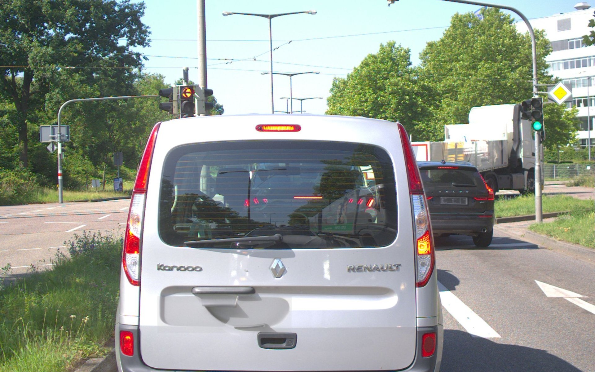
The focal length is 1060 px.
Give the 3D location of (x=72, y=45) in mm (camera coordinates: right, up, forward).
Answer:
(-14526, 8878, 69241)

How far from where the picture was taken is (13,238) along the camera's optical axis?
25842 mm

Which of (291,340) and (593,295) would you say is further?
(593,295)

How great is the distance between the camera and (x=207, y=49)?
2385cm

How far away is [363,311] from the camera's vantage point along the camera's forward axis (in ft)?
17.5

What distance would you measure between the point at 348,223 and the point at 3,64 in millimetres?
67995

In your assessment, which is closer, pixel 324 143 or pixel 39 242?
pixel 324 143

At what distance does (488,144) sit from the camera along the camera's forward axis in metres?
37.0

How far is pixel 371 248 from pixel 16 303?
5331mm

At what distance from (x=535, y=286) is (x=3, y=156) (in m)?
49.0

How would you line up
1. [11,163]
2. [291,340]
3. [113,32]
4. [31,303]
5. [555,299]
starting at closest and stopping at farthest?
[291,340] → [31,303] → [555,299] → [11,163] → [113,32]

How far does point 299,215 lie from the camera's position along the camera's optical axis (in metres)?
5.29

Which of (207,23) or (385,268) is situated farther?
(207,23)

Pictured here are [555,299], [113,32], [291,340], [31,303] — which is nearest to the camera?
[291,340]

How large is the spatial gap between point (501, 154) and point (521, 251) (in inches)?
805

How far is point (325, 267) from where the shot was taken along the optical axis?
533cm

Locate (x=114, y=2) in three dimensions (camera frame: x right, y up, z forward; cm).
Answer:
(-1285, 1267, 7545)

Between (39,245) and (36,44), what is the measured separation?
157ft

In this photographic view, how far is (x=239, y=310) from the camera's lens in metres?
5.38

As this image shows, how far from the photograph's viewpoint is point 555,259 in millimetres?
18000

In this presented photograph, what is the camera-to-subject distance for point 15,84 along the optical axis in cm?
7234

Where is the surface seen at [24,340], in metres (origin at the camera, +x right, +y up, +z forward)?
(-1.87, -1.08, 7.30)

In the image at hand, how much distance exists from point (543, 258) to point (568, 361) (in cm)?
992
